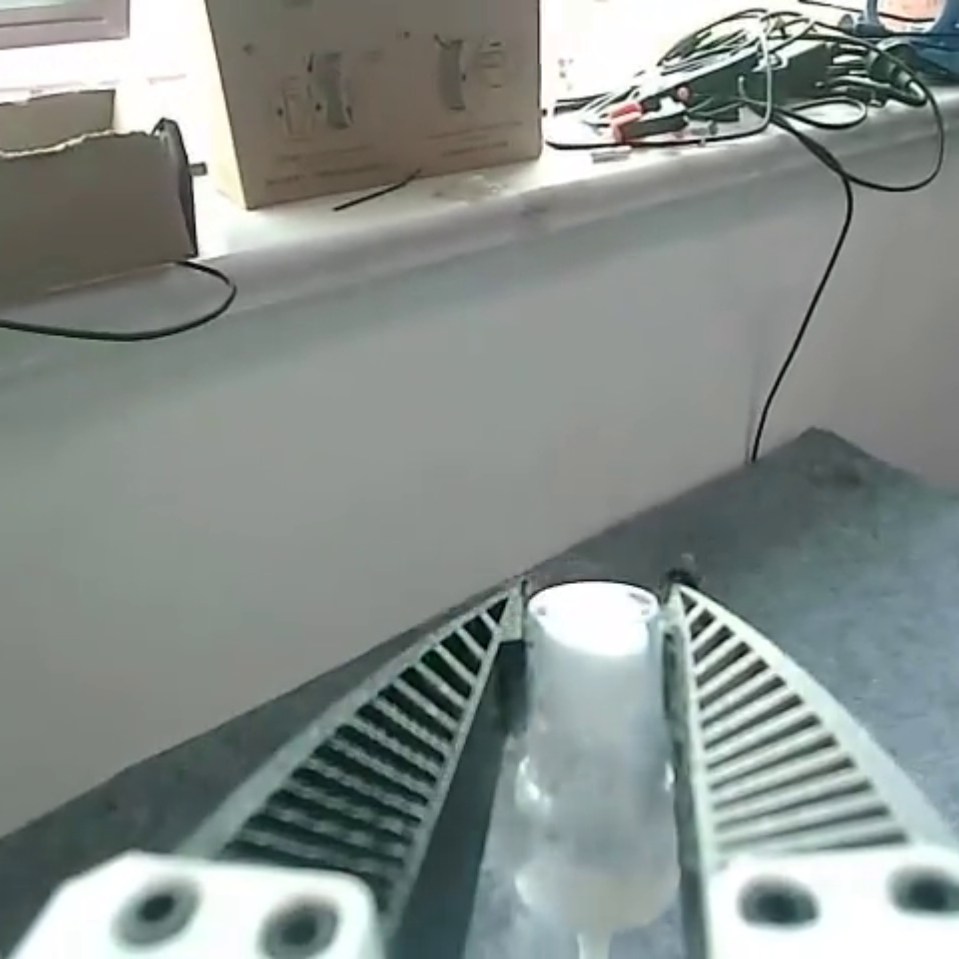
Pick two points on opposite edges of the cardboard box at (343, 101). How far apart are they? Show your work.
Physical span ≈ 17.8 cm
Endpoints: (204, 104), (538, 98)
Span in pixels = √((538 - 204)² + (104 - 98)²) = 334 px
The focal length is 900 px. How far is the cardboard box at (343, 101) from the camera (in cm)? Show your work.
Distance = focal length × physical span / span in pixels = 900 × 17.8 / 334 = 48.0 cm
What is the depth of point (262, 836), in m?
0.087
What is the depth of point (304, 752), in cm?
9.8
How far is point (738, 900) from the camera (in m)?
0.075
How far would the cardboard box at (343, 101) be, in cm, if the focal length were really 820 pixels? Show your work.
Distance = focal length × physical span / span in pixels = 820 × 17.8 / 334 = 43.7 cm
